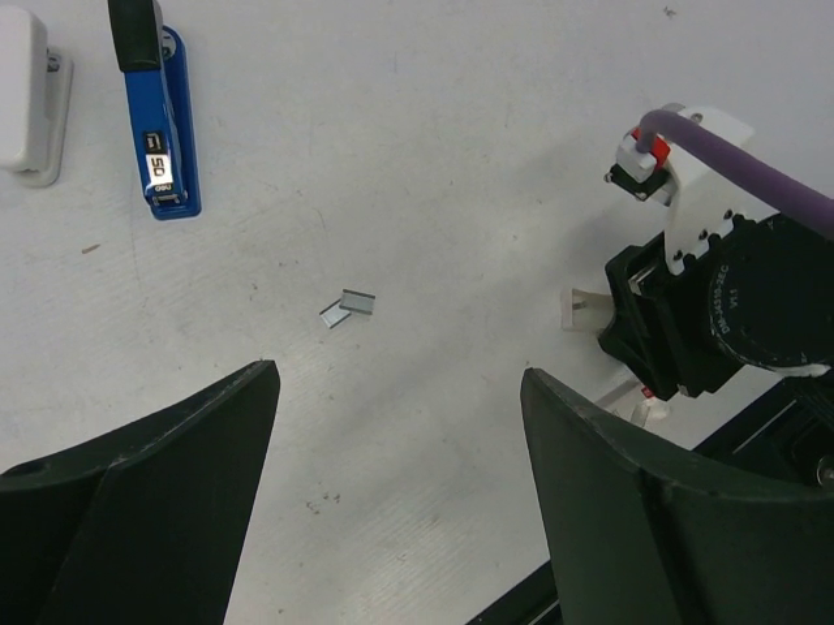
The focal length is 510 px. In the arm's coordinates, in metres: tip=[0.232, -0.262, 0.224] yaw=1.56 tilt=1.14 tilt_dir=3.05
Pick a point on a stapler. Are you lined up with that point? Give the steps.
Stapler: at (149, 46)
Spot straight below the gripper: (358, 417)
Error right in the picture ≈ -0.145 m
Error up in the picture ≈ 0.226 m
Picture right, in the arm's axes = (cos(yaw), sin(yaw)) = (cos(1.56), sin(1.56)) = (0.011, 1.000)
Picture up, in the arm's axes = (-sin(yaw), cos(yaw)) = (-1.000, 0.011)
Move = error right × picture right + error up × picture up = -0.145 × (0.011, 1.000) + 0.226 × (-1.000, 0.011) = (-0.228, -0.143) m
Target = tip + move = (0.232, -0.262) + (-0.228, -0.143) = (0.004, -0.405) m
Distance to move = √((-0.228)² + (-0.143)²) = 0.269 m
Lined up (within 0.02 m)? 0.269 ≥ 0.02, so no
